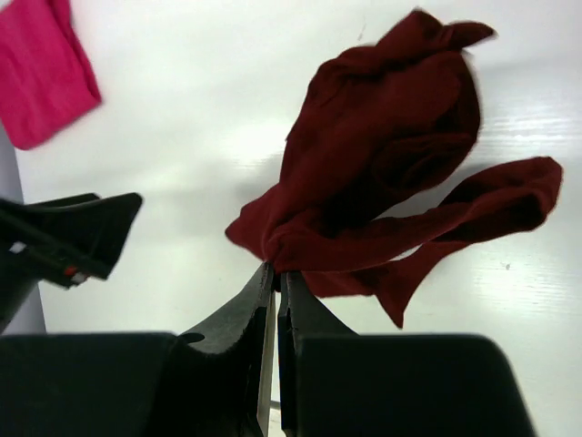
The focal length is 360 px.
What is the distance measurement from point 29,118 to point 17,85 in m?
0.06

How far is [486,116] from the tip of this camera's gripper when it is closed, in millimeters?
341

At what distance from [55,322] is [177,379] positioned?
83.1cm

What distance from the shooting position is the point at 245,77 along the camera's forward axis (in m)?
0.47

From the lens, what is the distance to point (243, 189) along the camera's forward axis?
50.2cm

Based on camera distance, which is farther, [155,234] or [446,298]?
[155,234]

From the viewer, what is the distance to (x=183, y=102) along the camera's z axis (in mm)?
514

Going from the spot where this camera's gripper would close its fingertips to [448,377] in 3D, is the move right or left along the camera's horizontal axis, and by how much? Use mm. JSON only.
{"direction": "right", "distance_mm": 19}

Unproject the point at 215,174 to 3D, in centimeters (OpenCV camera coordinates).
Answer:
(-11.1, -6.7, 51.5)

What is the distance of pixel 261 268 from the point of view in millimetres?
131

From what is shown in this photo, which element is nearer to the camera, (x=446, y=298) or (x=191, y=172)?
(x=446, y=298)

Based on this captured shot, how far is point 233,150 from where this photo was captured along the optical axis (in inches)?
19.61

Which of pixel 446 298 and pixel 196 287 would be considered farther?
pixel 196 287

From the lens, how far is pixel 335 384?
0.099ft

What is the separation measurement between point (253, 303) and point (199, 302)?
19.64 inches

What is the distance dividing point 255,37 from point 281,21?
0.131ft

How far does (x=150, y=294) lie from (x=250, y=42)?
42.1 cm

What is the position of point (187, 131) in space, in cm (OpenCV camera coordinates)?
(-15.2, -13.0, 51.9)

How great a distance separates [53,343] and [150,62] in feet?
1.89

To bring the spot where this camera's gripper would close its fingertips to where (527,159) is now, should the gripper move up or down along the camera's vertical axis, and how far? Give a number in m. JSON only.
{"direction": "up", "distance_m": 0.082}

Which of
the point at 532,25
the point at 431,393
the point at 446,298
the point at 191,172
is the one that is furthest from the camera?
the point at 191,172

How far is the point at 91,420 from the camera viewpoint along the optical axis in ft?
0.09

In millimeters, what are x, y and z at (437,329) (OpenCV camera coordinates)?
(178, 133, 439)

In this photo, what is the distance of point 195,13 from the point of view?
19.04 inches

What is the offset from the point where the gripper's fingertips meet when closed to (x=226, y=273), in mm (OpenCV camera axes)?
(-93, 59, 388)

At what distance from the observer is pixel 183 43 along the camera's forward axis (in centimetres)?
49.8

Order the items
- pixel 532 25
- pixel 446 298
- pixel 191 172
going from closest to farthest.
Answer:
pixel 532 25, pixel 446 298, pixel 191 172
